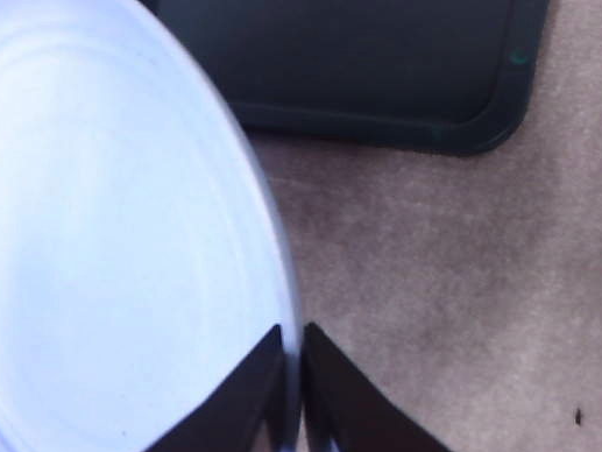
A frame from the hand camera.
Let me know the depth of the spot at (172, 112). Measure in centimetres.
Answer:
About 13.4 cm.
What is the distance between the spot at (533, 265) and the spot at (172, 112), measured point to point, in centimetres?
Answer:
About 14.5 cm.
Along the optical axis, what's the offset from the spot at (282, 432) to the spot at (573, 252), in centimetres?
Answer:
About 9.6 cm.
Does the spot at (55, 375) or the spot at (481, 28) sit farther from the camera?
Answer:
The spot at (481, 28).
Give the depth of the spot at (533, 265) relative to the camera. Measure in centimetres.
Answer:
About 20.1 cm.
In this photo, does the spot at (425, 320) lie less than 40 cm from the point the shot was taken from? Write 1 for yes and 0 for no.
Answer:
1
